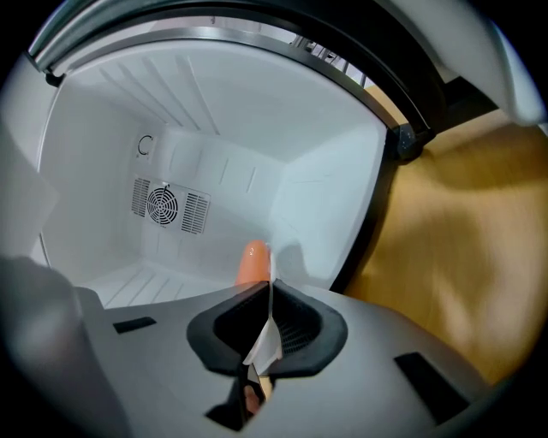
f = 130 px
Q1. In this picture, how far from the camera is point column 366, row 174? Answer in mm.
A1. 85 mm.

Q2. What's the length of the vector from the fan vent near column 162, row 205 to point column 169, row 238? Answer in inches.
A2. 3.1 in.

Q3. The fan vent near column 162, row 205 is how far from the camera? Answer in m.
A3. 0.233 m.

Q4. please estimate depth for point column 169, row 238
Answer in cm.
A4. 25.6 cm.

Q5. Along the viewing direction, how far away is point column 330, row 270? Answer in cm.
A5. 9.7 cm.

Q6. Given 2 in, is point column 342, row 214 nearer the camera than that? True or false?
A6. False.

